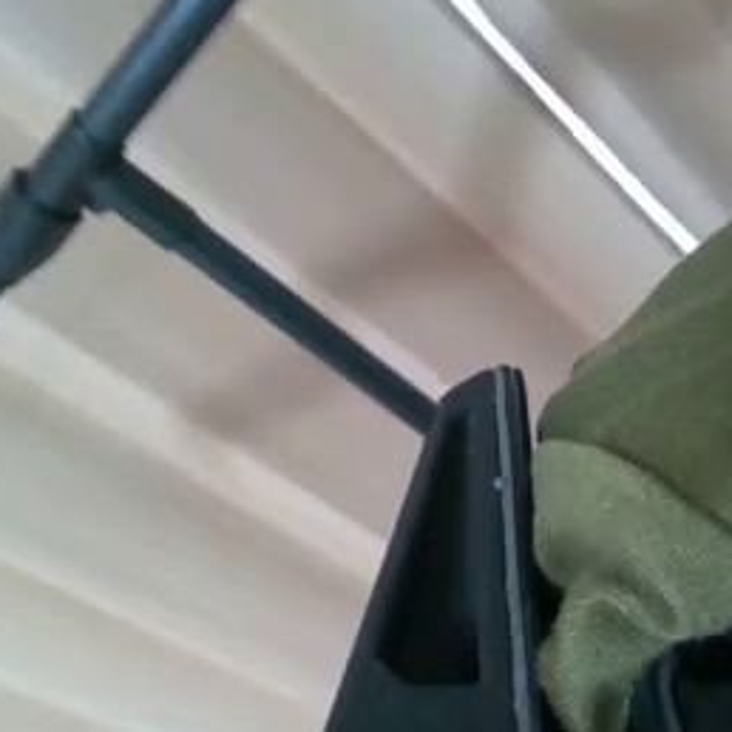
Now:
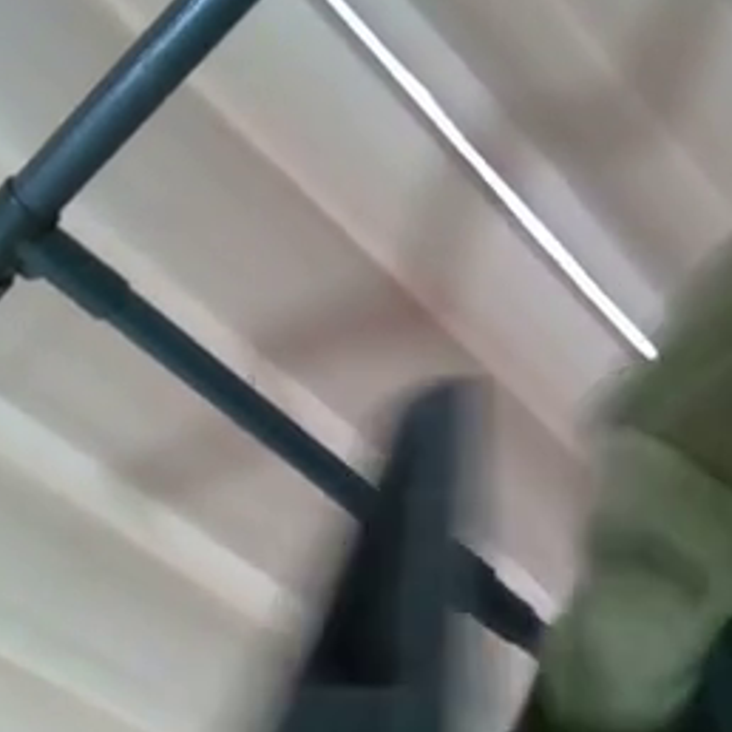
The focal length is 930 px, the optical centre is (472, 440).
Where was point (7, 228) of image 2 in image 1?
[75, 160]
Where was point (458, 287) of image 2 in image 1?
[516, 212]
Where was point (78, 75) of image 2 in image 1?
[128, 12]
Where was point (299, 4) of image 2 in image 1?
out of view
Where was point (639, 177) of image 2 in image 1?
[699, 87]
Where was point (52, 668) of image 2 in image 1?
[133, 610]
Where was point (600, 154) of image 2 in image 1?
[657, 65]
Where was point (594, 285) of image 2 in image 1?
[655, 202]
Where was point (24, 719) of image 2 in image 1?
[109, 660]
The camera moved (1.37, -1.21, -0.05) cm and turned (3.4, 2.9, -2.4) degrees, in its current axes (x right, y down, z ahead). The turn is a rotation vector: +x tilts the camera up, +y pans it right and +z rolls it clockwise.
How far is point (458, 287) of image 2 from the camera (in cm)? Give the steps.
In image 1: (516, 212)
Lens distortion: small
Corrected for the turn = (516, 212) rotated by (-3.4, -2.9, 2.4) degrees = (477, 271)
Shift in x = 477 - 458 = 19 px
Pixels from centre = 477 - 472 = 5 px
Depth = (focal length · move right - pixels from centre · move ahead) / shift = (930 · 1.37 - 5 · (-0.05)) / 19 = (1274.1 - (-0.25)) / 19 = 1274.35 / 19 = 67.1 cm
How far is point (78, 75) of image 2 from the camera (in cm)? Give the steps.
In image 1: (128, 12)
Lens distortion: small
Corrected for the turn = (128, 12) rotated by (-3.4, -2.9, 2.4) degrees = (100, 55)
Shift in x = 100 - 78 = 22 px
Pixels from centre = 100 - 472 = -372 px
Depth = (focal length · move right - pixels from centre · move ahead) / shift = (930 · 1.37 - (-372) · (-0.05)) / 22 = (1274.1 - 18.6) / 22 = 1255.5 / 22 = 57.1 cm
